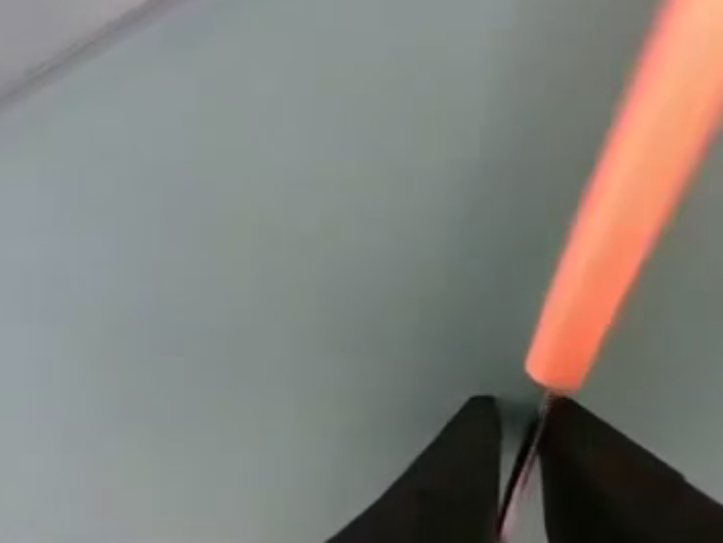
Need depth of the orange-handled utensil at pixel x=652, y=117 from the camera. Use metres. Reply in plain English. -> It's roughly 0.08 meters from the lens.
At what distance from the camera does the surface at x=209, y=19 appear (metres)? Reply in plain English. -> Maybe 0.10 meters.
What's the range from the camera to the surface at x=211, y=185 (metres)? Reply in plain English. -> The camera is 0.10 meters from the surface at x=211, y=185.
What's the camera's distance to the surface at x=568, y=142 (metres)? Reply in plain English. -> It's 0.09 meters away.
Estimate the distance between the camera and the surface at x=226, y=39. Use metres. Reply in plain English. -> That's 0.10 meters.
